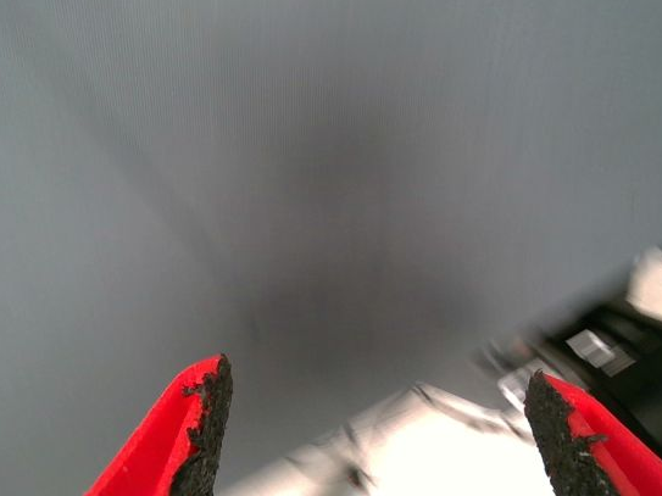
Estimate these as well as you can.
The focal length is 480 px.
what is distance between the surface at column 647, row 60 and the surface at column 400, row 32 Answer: roughly 89 mm
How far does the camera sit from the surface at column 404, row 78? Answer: roughly 155 mm
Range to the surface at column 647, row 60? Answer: roughly 164 mm
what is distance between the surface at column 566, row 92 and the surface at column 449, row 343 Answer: roughly 102 mm
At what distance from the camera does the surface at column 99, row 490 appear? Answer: roughly 62 mm
